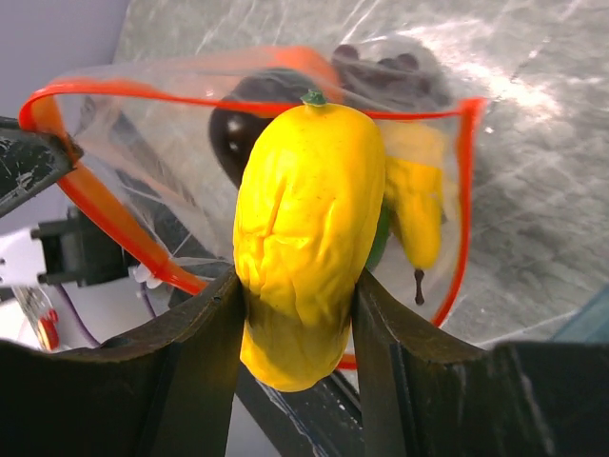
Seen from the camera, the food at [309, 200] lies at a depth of 10.1 cm.
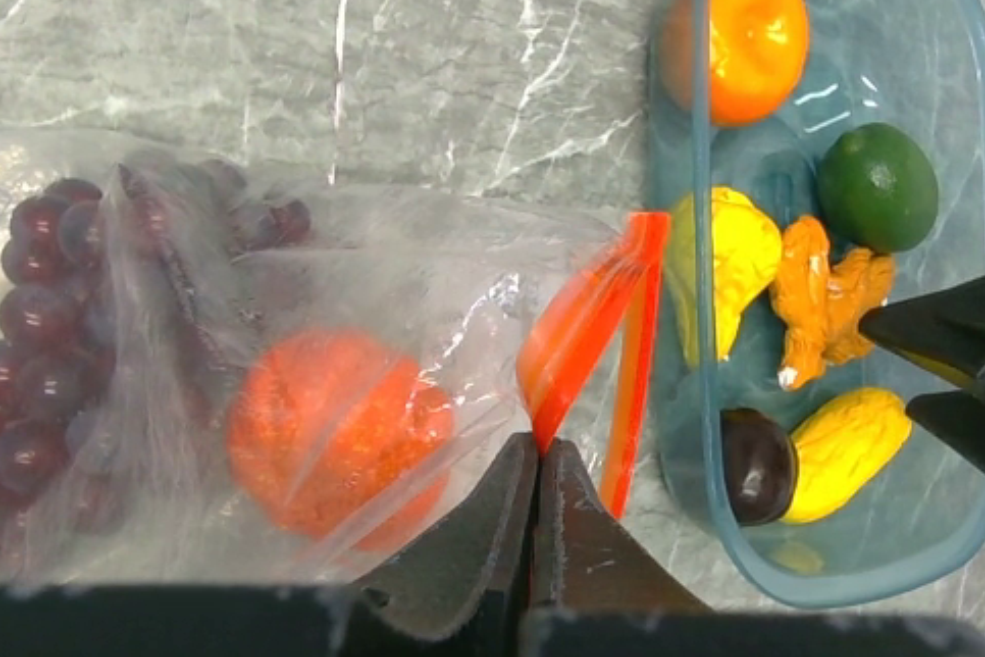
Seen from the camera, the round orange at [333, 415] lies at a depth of 26.0 cm.
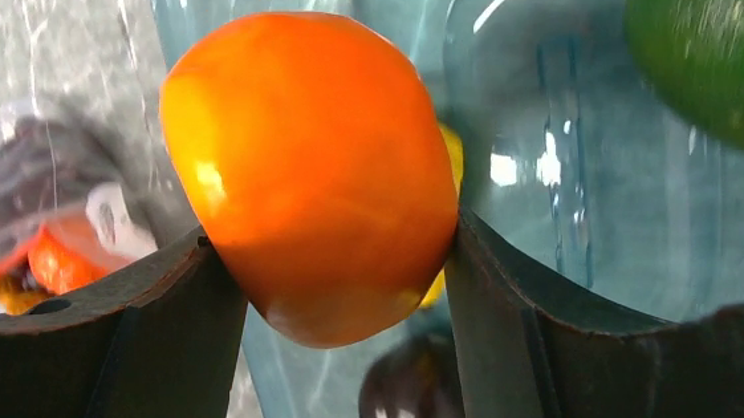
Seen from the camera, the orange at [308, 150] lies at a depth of 9.7 cm.
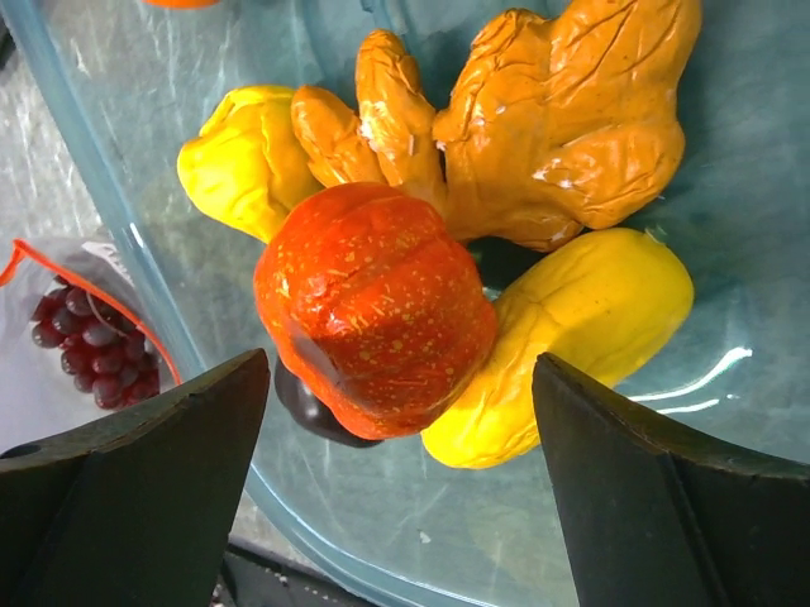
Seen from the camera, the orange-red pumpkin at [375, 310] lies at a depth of 11.5 cm.
